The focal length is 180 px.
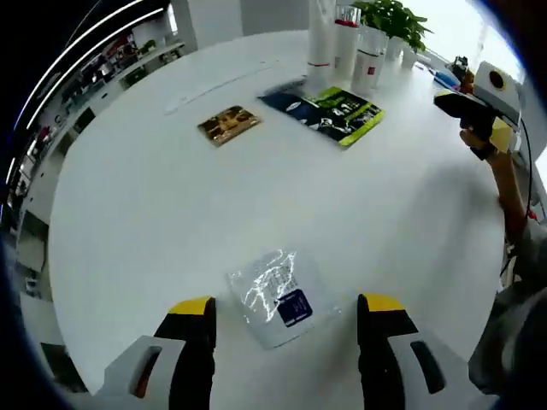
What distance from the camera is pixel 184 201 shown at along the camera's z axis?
5.91 inches

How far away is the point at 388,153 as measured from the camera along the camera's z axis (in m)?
0.17

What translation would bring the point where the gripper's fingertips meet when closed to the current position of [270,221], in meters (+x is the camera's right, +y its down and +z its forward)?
(-0.007, -0.045, 0.017)

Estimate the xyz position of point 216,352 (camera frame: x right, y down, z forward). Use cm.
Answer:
(-4.9, 10.2, 10.0)

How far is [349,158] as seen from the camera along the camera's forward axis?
0.546 ft

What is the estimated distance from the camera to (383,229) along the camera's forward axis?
0.14m

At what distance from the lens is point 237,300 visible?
0.385ft

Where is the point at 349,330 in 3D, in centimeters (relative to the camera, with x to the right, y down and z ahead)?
(4.9, 8.4, 10.6)

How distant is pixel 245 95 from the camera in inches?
8.69

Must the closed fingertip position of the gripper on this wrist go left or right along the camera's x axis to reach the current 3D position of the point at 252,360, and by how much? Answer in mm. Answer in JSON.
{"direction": "left", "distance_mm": 19}

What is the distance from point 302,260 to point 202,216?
0.09 meters

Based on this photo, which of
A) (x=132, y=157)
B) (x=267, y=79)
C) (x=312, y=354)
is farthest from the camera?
(x=267, y=79)

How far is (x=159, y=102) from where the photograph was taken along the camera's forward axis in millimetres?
246

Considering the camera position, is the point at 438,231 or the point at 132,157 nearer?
the point at 438,231

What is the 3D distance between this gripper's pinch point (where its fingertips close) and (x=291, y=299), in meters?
0.01

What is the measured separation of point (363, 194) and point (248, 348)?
0.517 ft

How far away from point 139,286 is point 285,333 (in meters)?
0.13

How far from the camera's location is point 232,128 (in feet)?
0.61

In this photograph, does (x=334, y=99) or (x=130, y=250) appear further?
(x=334, y=99)

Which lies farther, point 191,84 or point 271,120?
point 191,84

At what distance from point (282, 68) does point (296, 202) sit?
298 mm

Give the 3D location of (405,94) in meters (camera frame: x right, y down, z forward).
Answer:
(0.259, -0.255, 0.249)

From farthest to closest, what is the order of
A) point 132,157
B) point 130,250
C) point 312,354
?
point 132,157 → point 130,250 → point 312,354

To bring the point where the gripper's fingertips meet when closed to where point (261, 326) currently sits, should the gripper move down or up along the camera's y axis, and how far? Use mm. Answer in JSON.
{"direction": "down", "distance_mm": 28}

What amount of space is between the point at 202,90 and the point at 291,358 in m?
0.38

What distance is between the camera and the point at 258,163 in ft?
0.54
